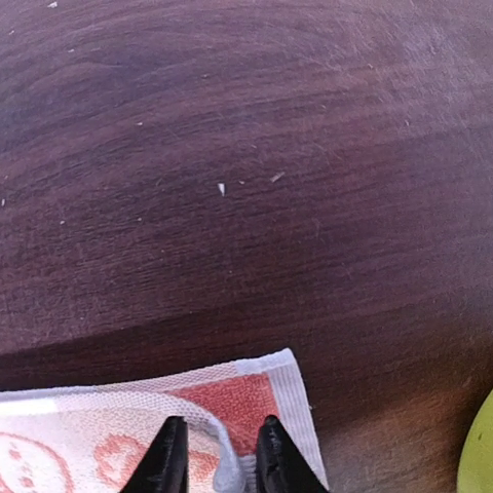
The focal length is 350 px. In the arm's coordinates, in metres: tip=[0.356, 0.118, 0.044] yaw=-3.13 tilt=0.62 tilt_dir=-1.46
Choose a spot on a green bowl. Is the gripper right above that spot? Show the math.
Green bowl: pixel (486, 444)
Going straight down, the gripper lands at: (228, 404)
Error right in the picture: about 0.097 m
Error up in the picture: about -0.021 m
Picture right, in the arm's axes = (cos(yaw), sin(yaw)) = (cos(-3.13), sin(-3.13)) = (-1.000, -0.012)
Picture up, in the arm's axes = (-sin(yaw), cos(yaw)) = (0.012, -1.000)
Move = error right * picture right + error up * picture up = 0.097 * (-1.000, -0.012) + (-0.021) * (0.012, -1.000) = (-0.097, 0.020) m
Goal = tip + move = (0.356, 0.118) + (-0.097, 0.020) = (0.259, 0.138) m
Distance to move = sqrt((-0.097)^2 + 0.020^2) = 0.099 m
Lined up (within 0.02 m)? 0.099 >= 0.02, so no
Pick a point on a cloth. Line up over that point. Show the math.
Cloth: pixel (73, 439)
Going straight down, the gripper lands at: (228, 404)
Error right in the picture: about -0.064 m
Error up in the picture: about -0.019 m
Picture right, in the arm's axes = (cos(yaw), sin(yaw)) = (cos(-3.13), sin(-3.13)) = (-1.000, -0.012)
Picture up, in the arm's axes = (-sin(yaw), cos(yaw)) = (0.012, -1.000)
Move = error right * picture right + error up * picture up = -0.064 * (-1.000, -0.012) + (-0.019) * (0.012, -1.000) = (0.064, 0.020) m
Goal = tip + move = (0.356, 0.118) + (0.064, 0.020) = (0.420, 0.138) m
Distance to move = sqrt(0.064^2 + 0.020^2) = 0.067 m
Already lined up (within 0.02 m)? 0.067 >= 0.02, so no
